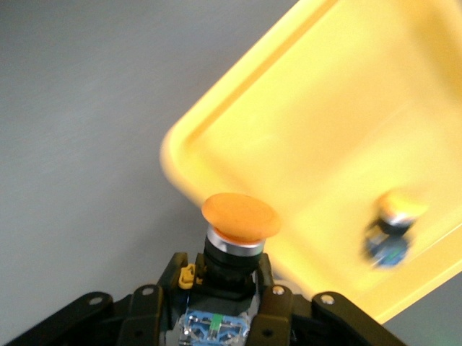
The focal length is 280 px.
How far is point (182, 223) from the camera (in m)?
0.30
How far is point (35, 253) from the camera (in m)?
0.30
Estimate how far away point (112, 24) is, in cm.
23.3
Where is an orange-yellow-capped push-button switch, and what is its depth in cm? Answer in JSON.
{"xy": [242, 219], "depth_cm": 13.3}
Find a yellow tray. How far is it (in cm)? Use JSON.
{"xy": [337, 113], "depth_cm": 26.8}
